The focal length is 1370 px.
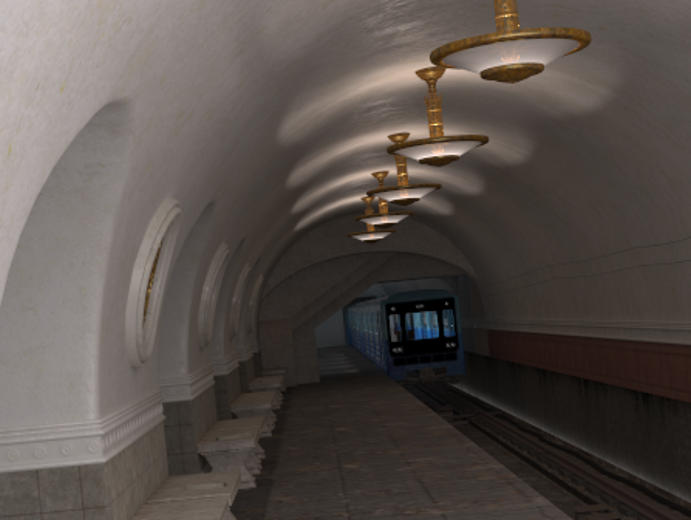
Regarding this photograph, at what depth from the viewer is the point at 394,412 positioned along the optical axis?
2249cm

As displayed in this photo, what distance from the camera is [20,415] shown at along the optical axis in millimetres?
8042

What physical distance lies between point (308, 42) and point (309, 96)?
8.22 ft

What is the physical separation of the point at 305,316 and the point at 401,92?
19.9 meters

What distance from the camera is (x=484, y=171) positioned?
68.8ft

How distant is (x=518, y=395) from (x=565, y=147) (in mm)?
14321

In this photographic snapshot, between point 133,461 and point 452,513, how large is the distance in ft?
10.0

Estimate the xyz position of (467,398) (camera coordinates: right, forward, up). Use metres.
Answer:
(3.37, 37.88, -3.83)

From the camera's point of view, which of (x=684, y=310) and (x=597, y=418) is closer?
(x=684, y=310)

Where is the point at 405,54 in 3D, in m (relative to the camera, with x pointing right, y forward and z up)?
(0.54, 12.50, 1.85)

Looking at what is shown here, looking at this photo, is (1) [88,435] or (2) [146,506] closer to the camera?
(1) [88,435]

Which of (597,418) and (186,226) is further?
(597,418)

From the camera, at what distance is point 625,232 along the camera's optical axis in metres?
17.3

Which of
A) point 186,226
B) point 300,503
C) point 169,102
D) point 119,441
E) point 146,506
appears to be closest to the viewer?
point 169,102

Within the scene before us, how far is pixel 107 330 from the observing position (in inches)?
329

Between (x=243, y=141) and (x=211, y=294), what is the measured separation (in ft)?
12.4

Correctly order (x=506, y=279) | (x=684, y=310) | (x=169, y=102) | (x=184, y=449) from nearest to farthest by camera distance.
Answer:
1. (x=169, y=102)
2. (x=184, y=449)
3. (x=684, y=310)
4. (x=506, y=279)

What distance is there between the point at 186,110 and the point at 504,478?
19.8ft

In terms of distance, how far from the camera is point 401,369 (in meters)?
37.5

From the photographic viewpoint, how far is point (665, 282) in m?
16.3

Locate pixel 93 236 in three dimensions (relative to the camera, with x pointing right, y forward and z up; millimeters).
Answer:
(-1444, 7824, 137)

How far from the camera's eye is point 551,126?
15747 millimetres

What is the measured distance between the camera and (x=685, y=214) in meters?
14.5
